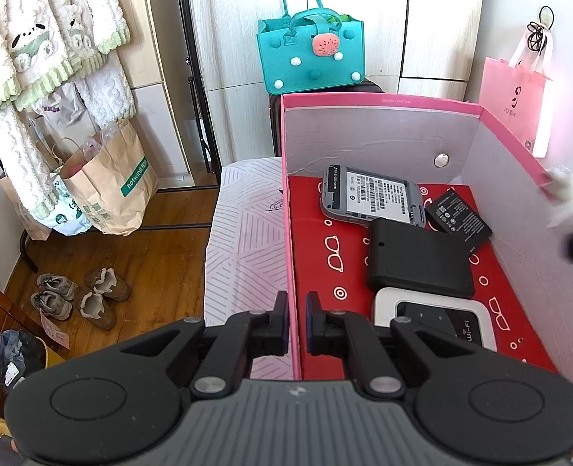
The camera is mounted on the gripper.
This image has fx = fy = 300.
**the depth at the pink paper bag seen at (515, 101)?**
68.7 centimeters

**Which is closest to the camera between the teal felt bag seen at (308, 52) and the black battery seen at (457, 215)?**
The black battery

**Quick one: the spot at pixel (128, 153) nearer the lens than the label seen at (371, 198)?**
No

**camera distance: the black cover seen at (419, 262) less than the patterned sheet seen at (247, 230)?**
Yes

**I need to know which of the spot at pixel (186, 179) and the pink box seen at (379, 99) is farther from the camera.**
The spot at pixel (186, 179)

